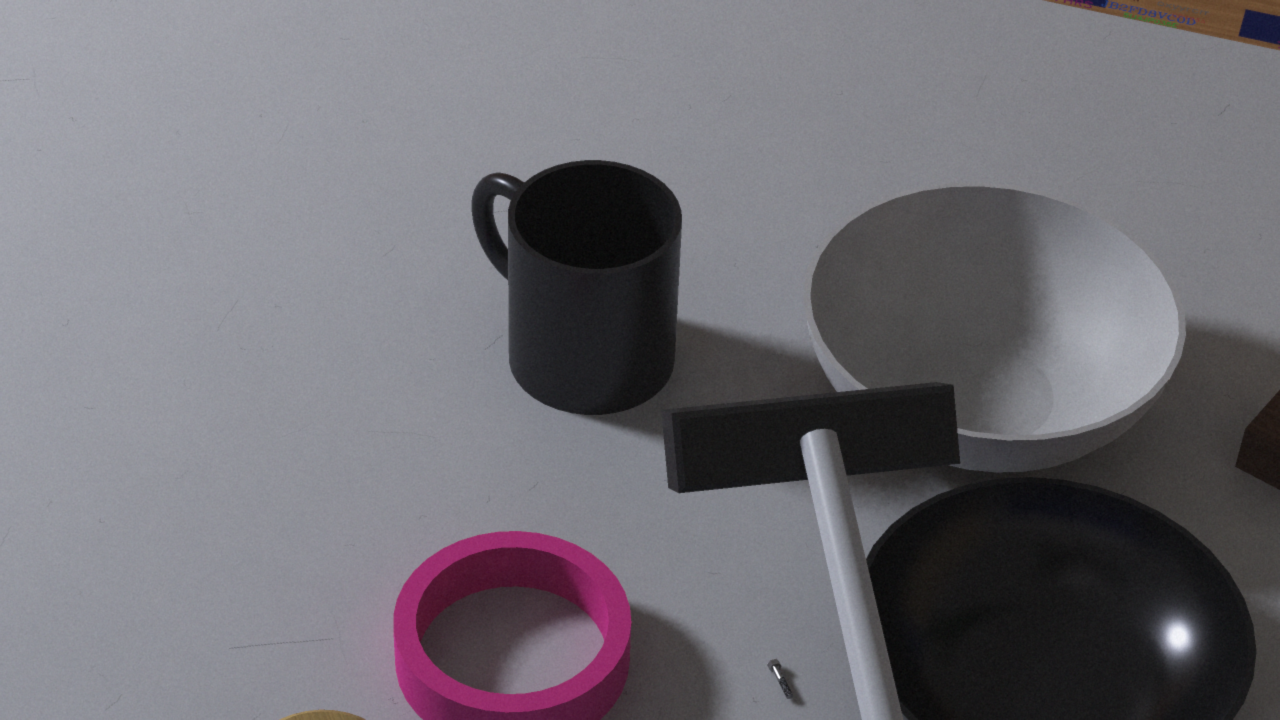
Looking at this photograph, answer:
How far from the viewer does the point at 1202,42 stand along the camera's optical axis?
1367mm

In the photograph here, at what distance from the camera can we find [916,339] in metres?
1.189

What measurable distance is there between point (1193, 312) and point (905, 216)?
0.475ft

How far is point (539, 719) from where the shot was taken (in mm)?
1010

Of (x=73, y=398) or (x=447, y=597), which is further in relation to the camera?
(x=73, y=398)

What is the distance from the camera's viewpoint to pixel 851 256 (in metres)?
1.177

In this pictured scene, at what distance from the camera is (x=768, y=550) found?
110.1cm

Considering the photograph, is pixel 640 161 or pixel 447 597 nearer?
pixel 447 597

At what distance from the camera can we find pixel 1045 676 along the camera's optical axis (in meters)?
1.051

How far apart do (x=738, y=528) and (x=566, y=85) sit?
12.22 inches

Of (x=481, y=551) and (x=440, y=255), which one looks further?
(x=440, y=255)

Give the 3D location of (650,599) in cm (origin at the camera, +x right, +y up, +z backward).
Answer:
(0.4, -9.8, -107.9)

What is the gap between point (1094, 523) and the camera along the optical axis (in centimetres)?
107.8

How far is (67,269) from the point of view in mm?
1215

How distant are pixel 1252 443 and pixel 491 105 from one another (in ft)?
1.364

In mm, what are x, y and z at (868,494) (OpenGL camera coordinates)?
(98, -57, -1126)

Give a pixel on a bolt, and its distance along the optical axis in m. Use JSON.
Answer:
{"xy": [775, 668], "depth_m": 1.050}

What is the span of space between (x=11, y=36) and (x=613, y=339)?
0.407 meters
